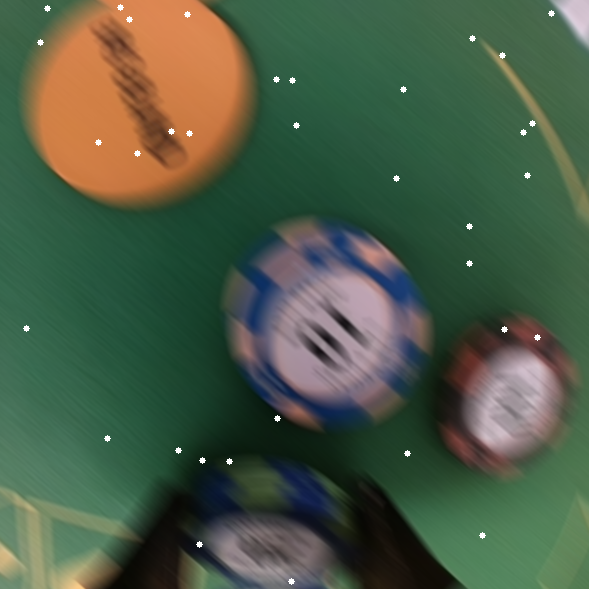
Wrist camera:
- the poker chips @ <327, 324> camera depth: 0.086 m
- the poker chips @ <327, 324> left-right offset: 0.011 m to the right
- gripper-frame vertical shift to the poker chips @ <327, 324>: 0.044 m up
